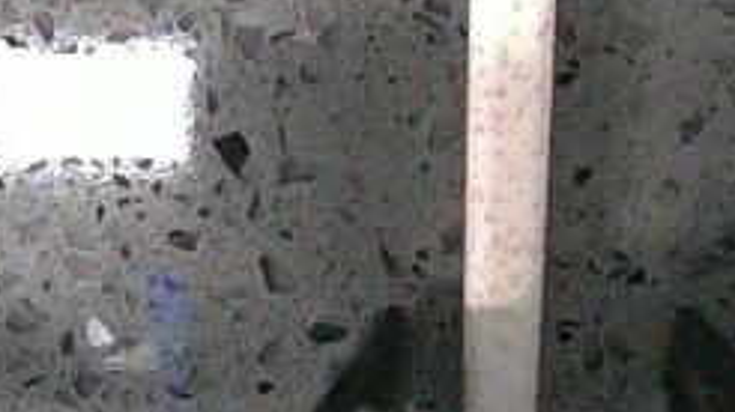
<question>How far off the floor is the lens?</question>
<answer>92 mm.</answer>
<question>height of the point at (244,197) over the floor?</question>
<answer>0 mm.</answer>
